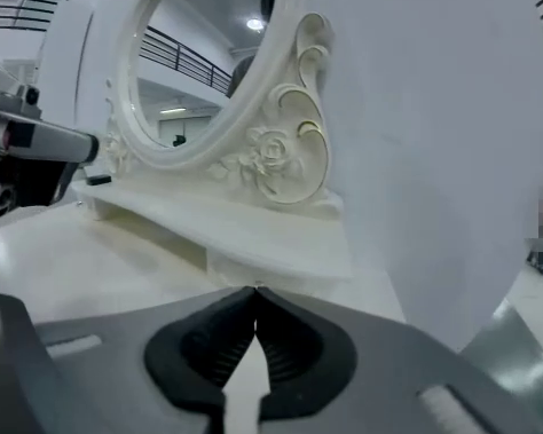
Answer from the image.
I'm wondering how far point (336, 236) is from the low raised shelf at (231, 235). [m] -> That's roughly 0.143 m.
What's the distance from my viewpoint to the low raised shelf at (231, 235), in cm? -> Estimated at 21.3 cm.
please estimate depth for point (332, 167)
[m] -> It's 0.272 m away.
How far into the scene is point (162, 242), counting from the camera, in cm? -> Around 32.6 cm.
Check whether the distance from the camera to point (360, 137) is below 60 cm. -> yes
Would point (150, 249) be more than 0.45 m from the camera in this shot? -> no
